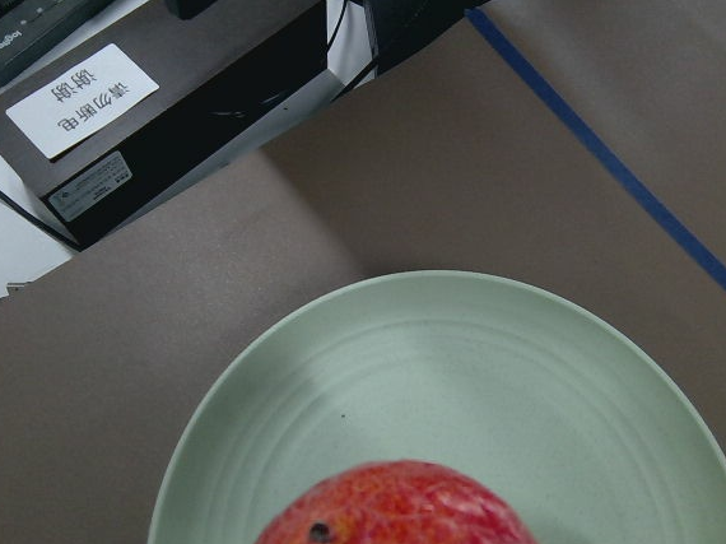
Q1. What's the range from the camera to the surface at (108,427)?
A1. Depth: 10.2 inches.

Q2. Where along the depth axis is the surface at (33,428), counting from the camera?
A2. It's about 10.1 inches away.

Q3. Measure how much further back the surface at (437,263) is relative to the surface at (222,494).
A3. 2.3 inches, approximately.

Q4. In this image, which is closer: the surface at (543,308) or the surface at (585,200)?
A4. Closer: the surface at (543,308)

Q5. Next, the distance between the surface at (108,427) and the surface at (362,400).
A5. Best guess: 4.5 inches.

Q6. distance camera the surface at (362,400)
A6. The surface at (362,400) sits about 10.3 inches away.

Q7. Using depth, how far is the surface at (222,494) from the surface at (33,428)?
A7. My estimate is 3.7 inches.

